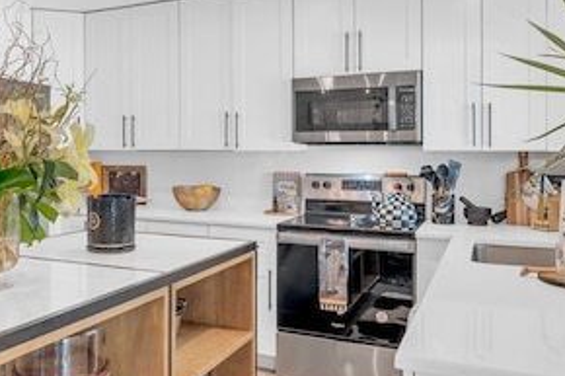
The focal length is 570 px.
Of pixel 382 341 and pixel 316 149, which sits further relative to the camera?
pixel 316 149

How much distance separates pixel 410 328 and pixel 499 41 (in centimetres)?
247

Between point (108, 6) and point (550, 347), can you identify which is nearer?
point (550, 347)

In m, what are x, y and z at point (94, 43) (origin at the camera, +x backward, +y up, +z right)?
(-4.29, 1.14, -1.49)

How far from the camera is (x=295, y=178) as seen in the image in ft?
13.5

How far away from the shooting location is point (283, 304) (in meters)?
3.50

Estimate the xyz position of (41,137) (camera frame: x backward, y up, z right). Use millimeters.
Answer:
(-1430, 134, -636)

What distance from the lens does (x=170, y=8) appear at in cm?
404

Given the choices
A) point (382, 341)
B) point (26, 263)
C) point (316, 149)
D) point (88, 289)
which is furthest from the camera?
point (316, 149)

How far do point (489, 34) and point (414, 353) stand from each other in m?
2.63

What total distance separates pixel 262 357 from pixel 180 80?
196cm

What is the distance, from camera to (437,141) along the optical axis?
11.3 feet

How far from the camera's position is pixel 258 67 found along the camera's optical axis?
3.83 metres

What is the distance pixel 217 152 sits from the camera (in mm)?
4326

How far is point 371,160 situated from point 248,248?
1853 mm

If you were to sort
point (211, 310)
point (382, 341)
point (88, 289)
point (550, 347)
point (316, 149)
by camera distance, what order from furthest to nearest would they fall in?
1. point (316, 149)
2. point (382, 341)
3. point (211, 310)
4. point (88, 289)
5. point (550, 347)

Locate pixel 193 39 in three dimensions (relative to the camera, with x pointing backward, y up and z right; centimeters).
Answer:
(-399, 106, -64)

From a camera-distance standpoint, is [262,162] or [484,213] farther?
[262,162]

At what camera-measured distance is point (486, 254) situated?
118 inches

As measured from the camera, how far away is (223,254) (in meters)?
2.06

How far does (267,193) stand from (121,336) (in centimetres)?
250

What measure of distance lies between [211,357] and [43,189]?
3.20ft

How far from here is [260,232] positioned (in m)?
3.59
